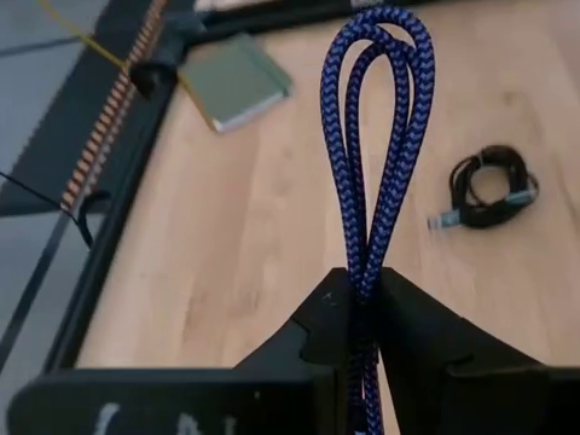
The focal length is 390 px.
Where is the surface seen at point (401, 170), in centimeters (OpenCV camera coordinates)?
(2.6, -1.1, 8.9)

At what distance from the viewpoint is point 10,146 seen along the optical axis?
7.439 feet

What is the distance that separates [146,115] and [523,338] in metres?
0.549

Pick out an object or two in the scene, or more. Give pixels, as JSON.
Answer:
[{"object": "blue-purple braided USB-C cable", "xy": [372, 133]}, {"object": "doubled strands", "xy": [360, 272]}]

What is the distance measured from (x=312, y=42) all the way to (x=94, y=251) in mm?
422

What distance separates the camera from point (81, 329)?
1.404 feet

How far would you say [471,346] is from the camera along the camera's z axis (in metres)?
0.060

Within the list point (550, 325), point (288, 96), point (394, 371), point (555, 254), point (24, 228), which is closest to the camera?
point (394, 371)

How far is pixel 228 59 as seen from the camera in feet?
2.033

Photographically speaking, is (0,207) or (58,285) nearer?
(58,285)

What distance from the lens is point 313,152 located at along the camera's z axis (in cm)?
47.9

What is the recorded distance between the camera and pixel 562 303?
306 mm

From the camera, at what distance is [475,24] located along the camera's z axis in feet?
1.707

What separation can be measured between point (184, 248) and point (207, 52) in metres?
0.367

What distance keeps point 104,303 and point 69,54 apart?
9.183 ft

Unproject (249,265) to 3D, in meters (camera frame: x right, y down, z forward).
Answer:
(-0.042, 0.050, 0.420)

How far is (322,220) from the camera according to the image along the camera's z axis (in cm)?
42.3

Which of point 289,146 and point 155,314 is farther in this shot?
point 289,146
